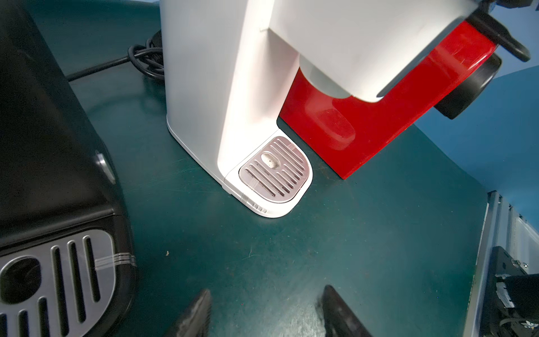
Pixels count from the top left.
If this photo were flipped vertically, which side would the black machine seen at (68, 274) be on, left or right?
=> left
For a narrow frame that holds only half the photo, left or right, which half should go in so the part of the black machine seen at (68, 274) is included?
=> left
